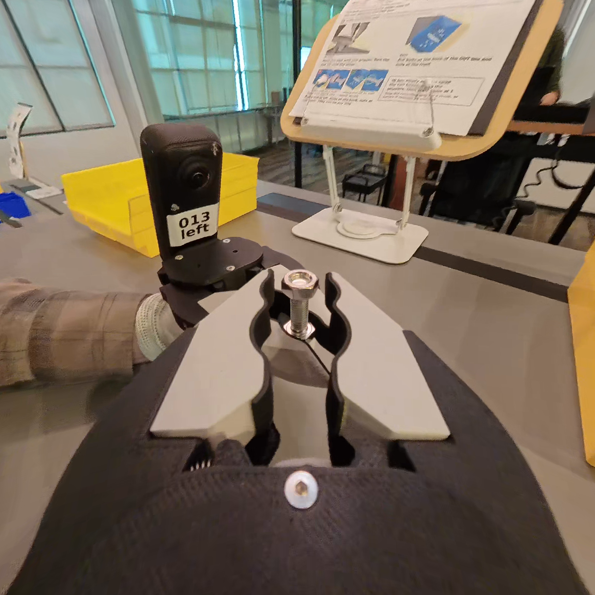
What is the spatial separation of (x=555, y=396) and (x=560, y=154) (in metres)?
1.475

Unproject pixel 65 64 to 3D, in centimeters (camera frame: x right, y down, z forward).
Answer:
(-315.2, -316.0, 382.3)

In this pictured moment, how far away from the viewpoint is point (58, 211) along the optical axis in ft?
5.722

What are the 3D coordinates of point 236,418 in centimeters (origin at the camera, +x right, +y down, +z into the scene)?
(-1.5, 3.0, 6.6)

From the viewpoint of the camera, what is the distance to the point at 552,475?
0.649 ft

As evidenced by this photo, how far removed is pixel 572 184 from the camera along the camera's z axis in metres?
3.174

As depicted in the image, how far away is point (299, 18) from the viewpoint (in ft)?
4.932

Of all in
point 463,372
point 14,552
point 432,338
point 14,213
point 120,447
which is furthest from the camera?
point 14,213

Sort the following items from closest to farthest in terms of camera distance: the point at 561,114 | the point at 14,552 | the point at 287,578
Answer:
the point at 287,578
the point at 14,552
the point at 561,114

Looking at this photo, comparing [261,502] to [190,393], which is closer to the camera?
[261,502]

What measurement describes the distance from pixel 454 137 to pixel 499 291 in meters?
0.212

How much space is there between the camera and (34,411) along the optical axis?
0.245 metres

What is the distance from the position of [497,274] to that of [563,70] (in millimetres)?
4288

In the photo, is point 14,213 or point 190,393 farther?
point 14,213

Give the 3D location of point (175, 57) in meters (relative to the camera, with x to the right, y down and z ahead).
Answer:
(-2.015, -3.966, 4.636)

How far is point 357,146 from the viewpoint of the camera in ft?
1.345

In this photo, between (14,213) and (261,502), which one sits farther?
(14,213)

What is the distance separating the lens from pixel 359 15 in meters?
0.452

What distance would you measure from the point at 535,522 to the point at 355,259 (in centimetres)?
42.1

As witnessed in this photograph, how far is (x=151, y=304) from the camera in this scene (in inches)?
9.66

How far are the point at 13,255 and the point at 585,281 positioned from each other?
834mm

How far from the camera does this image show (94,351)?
0.781 feet

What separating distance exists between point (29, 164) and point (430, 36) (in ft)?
17.582
